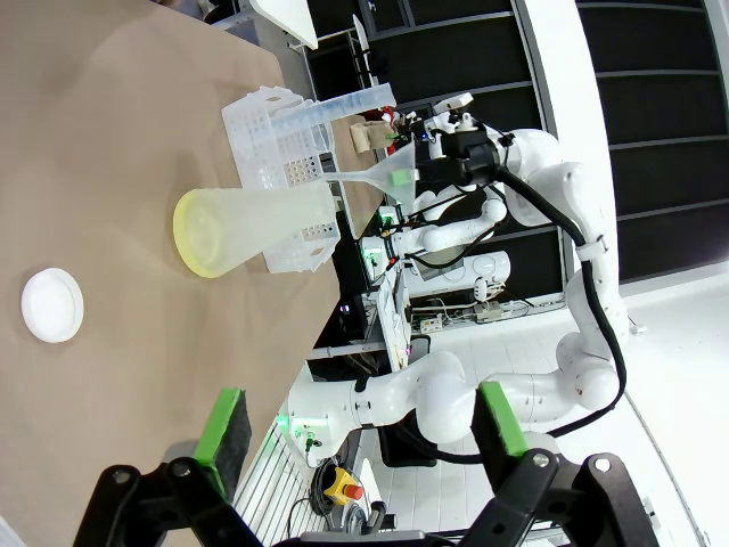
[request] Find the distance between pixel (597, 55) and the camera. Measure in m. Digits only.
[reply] 3.36
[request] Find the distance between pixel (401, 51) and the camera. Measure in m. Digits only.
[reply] 3.90
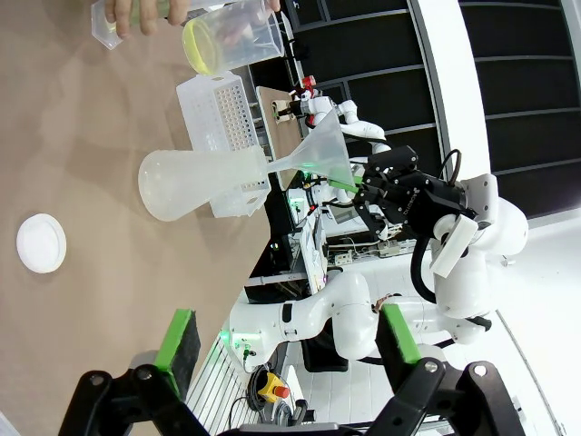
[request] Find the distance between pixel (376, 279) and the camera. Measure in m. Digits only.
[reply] 4.46
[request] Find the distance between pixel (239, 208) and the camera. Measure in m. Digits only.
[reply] 0.63
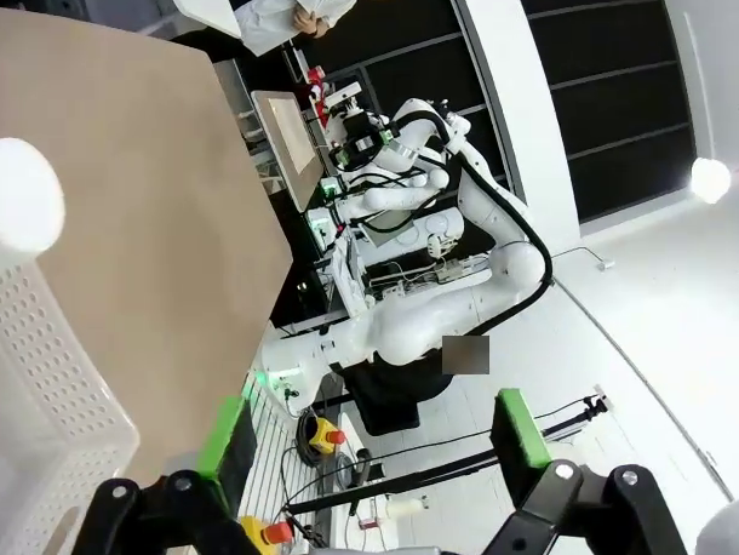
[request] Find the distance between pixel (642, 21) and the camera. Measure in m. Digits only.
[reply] 3.77
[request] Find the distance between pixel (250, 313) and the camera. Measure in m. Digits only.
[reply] 0.76
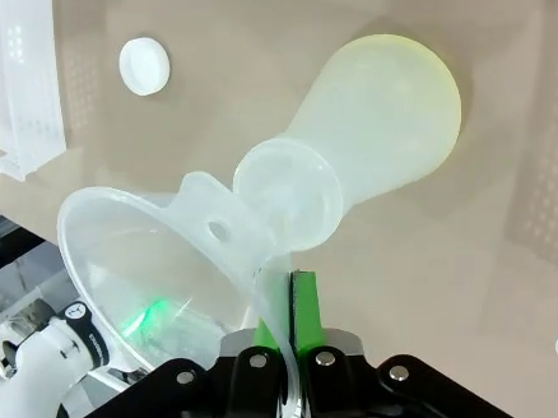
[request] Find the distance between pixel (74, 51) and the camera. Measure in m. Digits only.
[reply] 0.44
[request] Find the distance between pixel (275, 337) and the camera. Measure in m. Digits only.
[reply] 0.11
